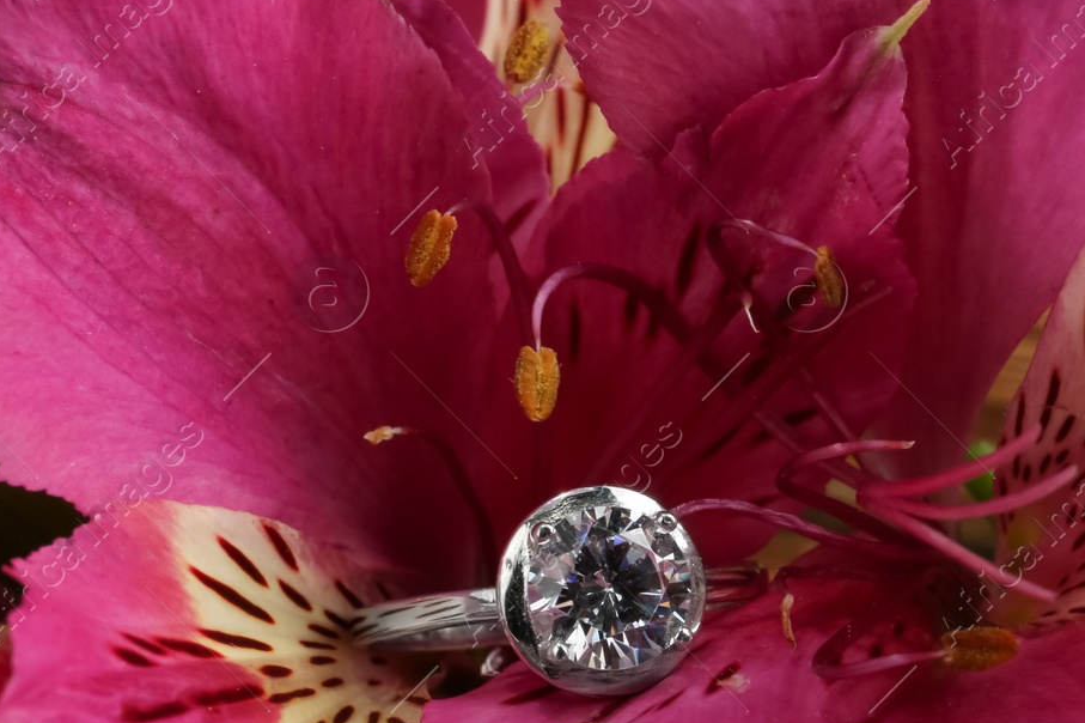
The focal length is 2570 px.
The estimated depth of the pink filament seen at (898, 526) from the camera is 11 cm.
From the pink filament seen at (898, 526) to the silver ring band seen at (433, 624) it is 2 cm.
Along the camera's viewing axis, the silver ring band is 11 cm out.
